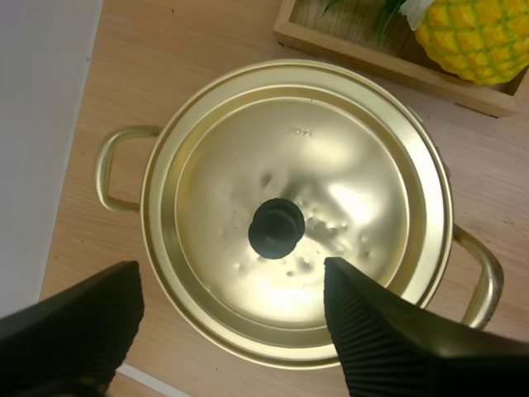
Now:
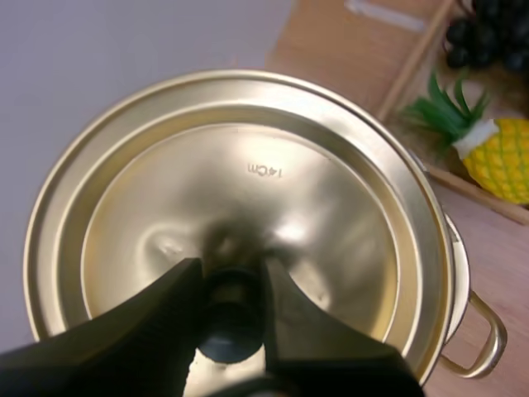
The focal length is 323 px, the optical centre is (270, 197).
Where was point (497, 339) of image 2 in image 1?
[491, 281]
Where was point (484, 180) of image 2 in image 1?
[449, 56]
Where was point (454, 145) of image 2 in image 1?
[401, 10]
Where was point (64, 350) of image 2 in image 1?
on the gripper
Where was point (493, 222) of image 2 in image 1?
[459, 119]
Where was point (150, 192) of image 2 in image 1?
out of view
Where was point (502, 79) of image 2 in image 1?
out of view
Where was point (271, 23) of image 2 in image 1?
out of view
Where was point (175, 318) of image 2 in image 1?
on the gripper
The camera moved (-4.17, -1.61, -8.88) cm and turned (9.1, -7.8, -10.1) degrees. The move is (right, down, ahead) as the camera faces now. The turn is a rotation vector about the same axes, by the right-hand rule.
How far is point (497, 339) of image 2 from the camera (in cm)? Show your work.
Same point in image 1: (491, 281)
Lens distortion: small
Corrected for the turn = (491, 281) rotated by (-9.1, 7.8, 10.1) degrees = (555, 402)
Parallax in y = 402 - 339 = 63 px
Pixels from centre = 402 - 197 = 205 px
Depth = (focal length * move down - pixels from centre * move ahead) / parallax = (323 * (-1.61) - 205 * (-8.88)) / 63 = (-520.03 - (-1820.4)) / 63 = 1300.37 / 63 = 20.6 cm
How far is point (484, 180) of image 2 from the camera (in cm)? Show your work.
Same point in image 1: (449, 56)
Lens distortion: small
Corrected for the turn = (449, 56) rotated by (-9.1, 7.8, 10.1) degrees = (520, 141)
Parallax in y = 141 - 180 = -39 px
Pixels from centre = 141 - 197 = -56 px
Depth = (focal length * move down - pixels from centre * move ahead) / parallax = (323 * (-1.61) - (-56) * (-8.88)) / (-39) = (-520.03 - 497.28) / (-39) = -1017.31 / (-39) = 26.1 cm
